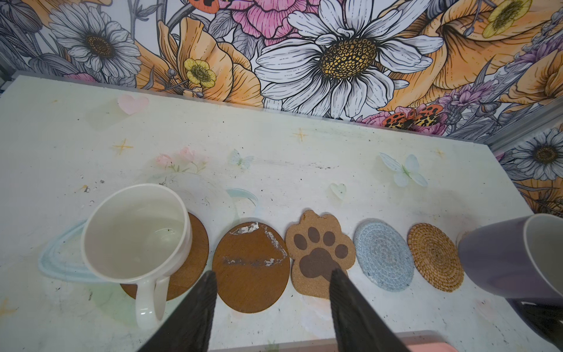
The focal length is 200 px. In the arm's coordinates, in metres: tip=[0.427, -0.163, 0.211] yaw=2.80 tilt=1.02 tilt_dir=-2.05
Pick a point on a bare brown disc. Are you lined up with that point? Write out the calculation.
Bare brown disc: pixel (250, 267)
Going straight down, the gripper lands at: (244, 291)
Gap right in the image ≈ 0.006 m
Gap up in the image ≈ 0.027 m
Image right, in the arm's axes = (cos(yaw), sin(yaw)) = (cos(2.80), sin(2.80)) = (-0.942, 0.335)
Image up, in the arm's axes = (-sin(yaw), cos(yaw)) = (-0.335, -0.942)
Move = gap right * image right + gap up * image up = 0.006 * (-0.942, 0.335) + 0.027 * (-0.335, -0.942) = (-0.015, -0.023) m
Goal = tip + move = (0.427, -0.163) + (-0.015, -0.023) = (0.412, -0.186) m
Distance to move = sqrt((-0.015)^2 + (-0.023)^2) = 0.027 m
Lined up (within 0.02 m)? 0.027 >= 0.02, so no
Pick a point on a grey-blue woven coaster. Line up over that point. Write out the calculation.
Grey-blue woven coaster: pixel (383, 256)
Going straight down, the gripper lands at: (244, 291)
Gap right in the image ≈ 0.229 m
Gap up in the image ≈ 0.046 m
Image right, in the arm's axes = (cos(yaw), sin(yaw)) = (cos(2.80), sin(2.80)) = (-0.942, 0.335)
Image up, in the arm's axes = (-sin(yaw), cos(yaw)) = (-0.335, -0.942)
Move = gap right * image right + gap up * image up = 0.229 * (-0.942, 0.335) + 0.046 * (-0.335, -0.942) = (-0.231, 0.033) m
Goal = tip + move = (0.427, -0.163) + (-0.231, 0.033) = (0.196, -0.130) m
Distance to move = sqrt((-0.231)^2 + 0.033^2) = 0.233 m
Lined up already (within 0.02 m)? 0.233 >= 0.02, so no
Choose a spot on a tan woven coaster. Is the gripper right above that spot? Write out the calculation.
Tan woven coaster: pixel (436, 256)
Going straight down, the gripper lands at: (244, 291)
Gap right in the image ≈ 0.339 m
Gap up in the image ≈ 0.050 m
Image right, in the arm's axes = (cos(yaw), sin(yaw)) = (cos(2.80), sin(2.80)) = (-0.942, 0.335)
Image up, in the arm's axes = (-sin(yaw), cos(yaw)) = (-0.335, -0.942)
Move = gap right * image right + gap up * image up = 0.339 * (-0.942, 0.335) + 0.050 * (-0.335, -0.942) = (-0.336, 0.066) m
Goal = tip + move = (0.427, -0.163) + (-0.336, 0.066) = (0.091, -0.097) m
Distance to move = sqrt((-0.336)^2 + 0.066^2) = 0.342 m
Lined up (within 0.02 m)? 0.342 >= 0.02, so no
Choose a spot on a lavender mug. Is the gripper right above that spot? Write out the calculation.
Lavender mug: pixel (500, 258)
Going straight down, the gripper lands at: (244, 291)
Gap right in the image ≈ 0.300 m
Gap up in the image ≈ 0.029 m
Image right, in the arm's axes = (cos(yaw), sin(yaw)) = (cos(2.80), sin(2.80)) = (-0.942, 0.335)
Image up, in the arm's axes = (-sin(yaw), cos(yaw)) = (-0.335, -0.942)
Move = gap right * image right + gap up * image up = 0.300 * (-0.942, 0.335) + 0.029 * (-0.335, -0.942) = (-0.292, 0.073) m
Goal = tip + move = (0.427, -0.163) + (-0.292, 0.073) = (0.135, -0.090) m
Distance to move = sqrt((-0.292)^2 + 0.073^2) = 0.301 m
Lined up (within 0.02 m)? 0.301 >= 0.02, so no
